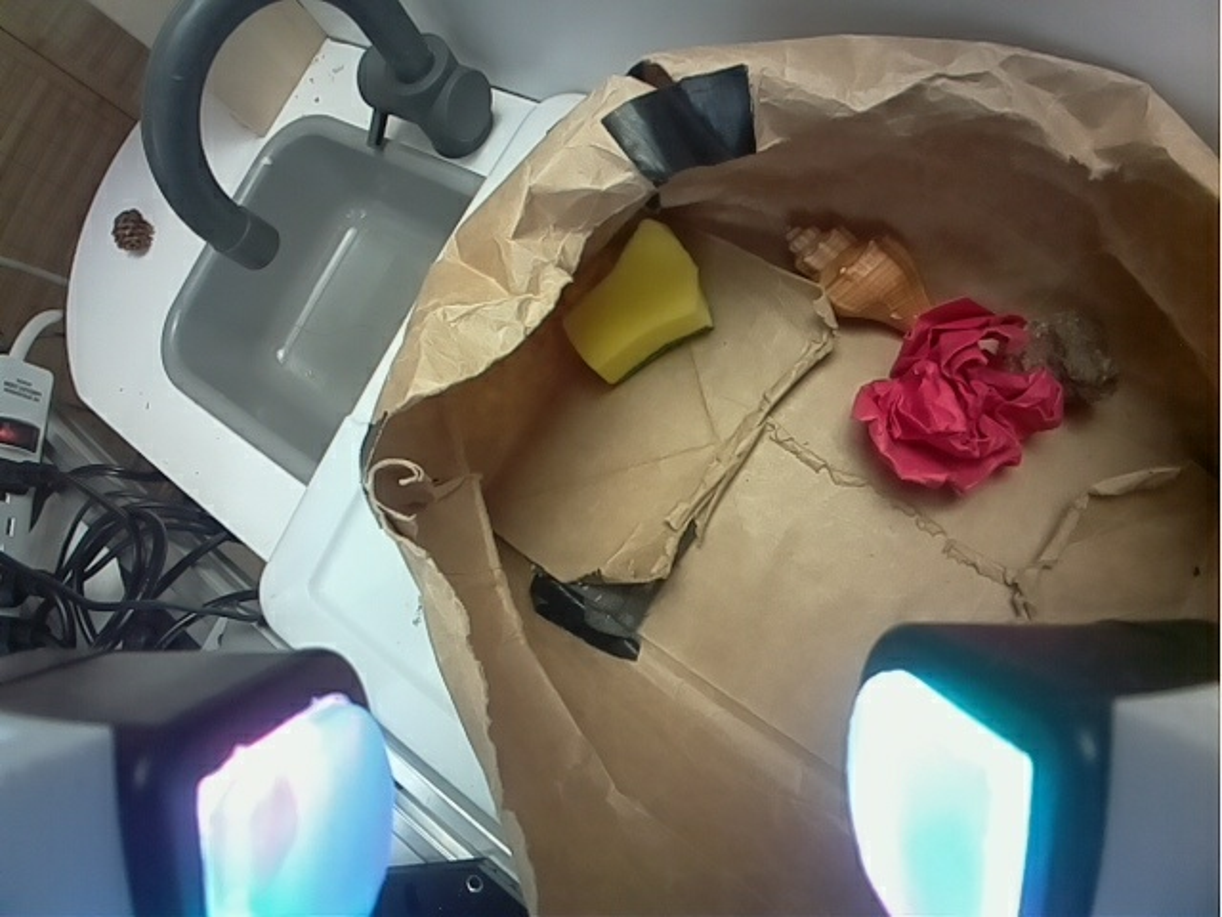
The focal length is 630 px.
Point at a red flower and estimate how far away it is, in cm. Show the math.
Pixel: (955, 398)
Opposite edges: (875, 449), (1018, 358)
Size in the image = sqrt((1018 - 875)^2 + (449 - 358)^2) = 169 px
True size ≈ 5.4 cm
Distance from the camera = focal length * true size / size in the image = 630 * 5.4 / 169 = 20.1 cm
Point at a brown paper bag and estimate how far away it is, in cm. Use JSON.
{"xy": [478, 287], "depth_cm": 17.3}
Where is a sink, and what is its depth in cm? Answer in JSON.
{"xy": [306, 316], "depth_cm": 42.6}
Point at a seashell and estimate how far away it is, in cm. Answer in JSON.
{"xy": [863, 274], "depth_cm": 21.6}
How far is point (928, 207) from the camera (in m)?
0.211
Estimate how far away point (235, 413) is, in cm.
36.0
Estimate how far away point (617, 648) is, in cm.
23.9
